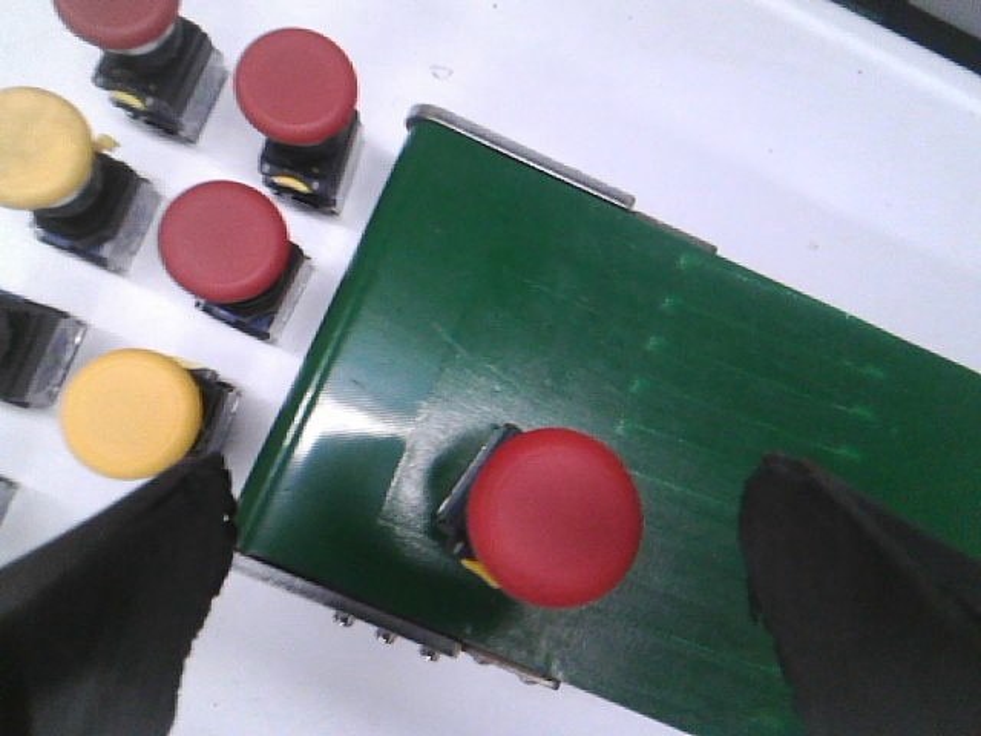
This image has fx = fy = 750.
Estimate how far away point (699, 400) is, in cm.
24.7
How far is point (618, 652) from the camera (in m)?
0.230
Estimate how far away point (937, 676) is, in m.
0.068
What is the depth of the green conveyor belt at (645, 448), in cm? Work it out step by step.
Actual span ≈ 14.5 cm
Edge pixels: (542, 674), (731, 263)
Apparent span = √((731 - 542)² + (674 - 263)²) = 452 px
Depth = focal length × actual span / apparent span = 750 × 14.5 / 452 = 24.1 cm
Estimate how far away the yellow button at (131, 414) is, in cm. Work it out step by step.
Actual span ≈ 3.6 cm
Edge pixels: (131, 350), (131, 477)
Apparent span = 477 - 350 = 127 px
Depth = focal length × actual span / apparent span = 750 × 3.6 / 127 = 21.3 cm
